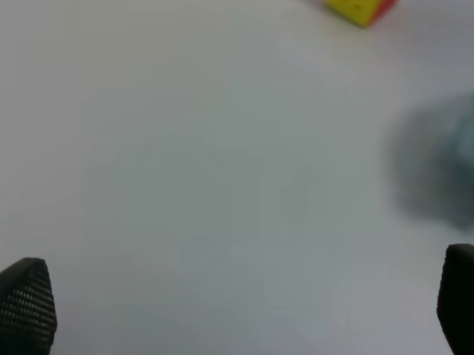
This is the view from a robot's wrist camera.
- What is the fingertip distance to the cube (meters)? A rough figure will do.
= 0.43
